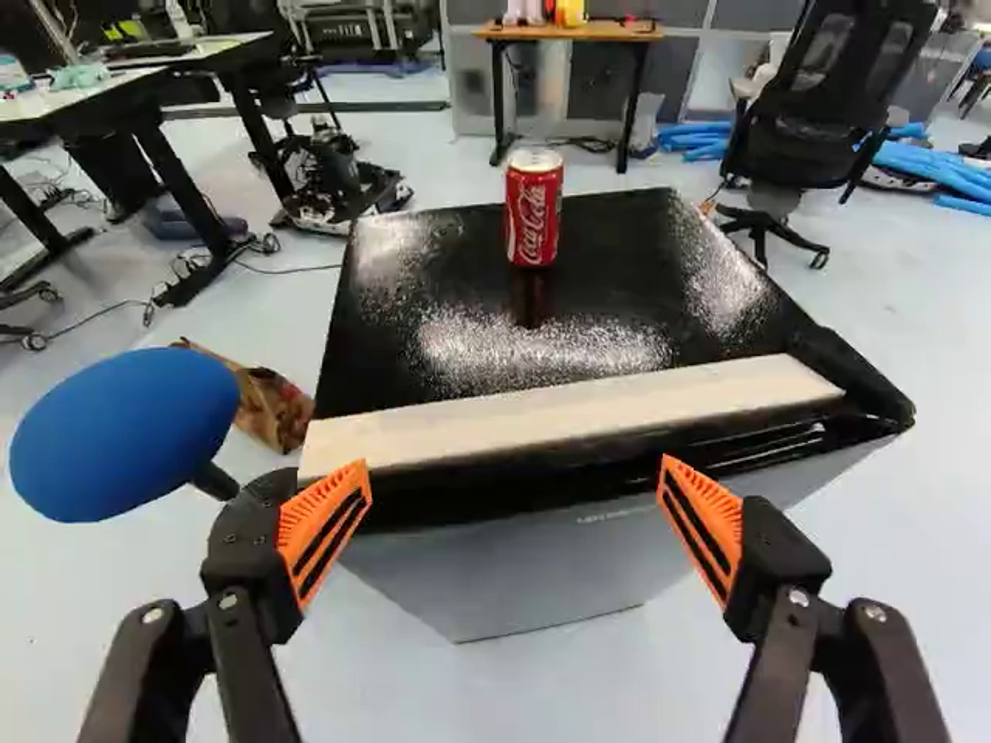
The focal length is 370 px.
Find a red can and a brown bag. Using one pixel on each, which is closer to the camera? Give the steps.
Red can: pixel (534, 174), depth ≈ 34.3 cm
Brown bag: pixel (273, 409), depth ≈ 102.4 cm
Comparison: 34.3 < 102.4
Closer to the camera: red can
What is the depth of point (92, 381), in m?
0.564
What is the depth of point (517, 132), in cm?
284.6
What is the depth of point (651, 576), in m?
0.579
